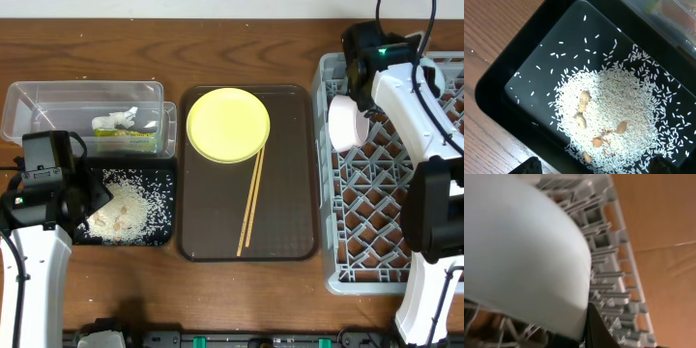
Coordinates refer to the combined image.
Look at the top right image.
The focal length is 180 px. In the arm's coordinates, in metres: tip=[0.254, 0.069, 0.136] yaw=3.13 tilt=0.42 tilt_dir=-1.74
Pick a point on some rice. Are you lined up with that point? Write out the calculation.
Rice: at (609, 129)
Where the gripper would land: (585, 123)
Error right in the image ≈ 0.031 m
Error up in the image ≈ -0.008 m
Image right, in the arm's axes = (cos(yaw), sin(yaw)) = (cos(3.13), sin(3.13)) = (-1.000, 0.012)
Image up, in the arm's axes = (-sin(yaw), cos(yaw)) = (-0.012, -1.000)
Move = error right × image right + error up × image up = 0.031 × (-1.000, 0.012) + (-0.008) × (-0.012, -1.000) = (-0.031, 0.008) m
Goal = tip + move = (0.254, 0.069) + (-0.031, 0.008) = (0.223, 0.077) m
Distance to move = √((-0.031)² + 0.008²) = 0.032 m
Lined up (within 0.02 m)? 0.032 ≥ 0.02, so no
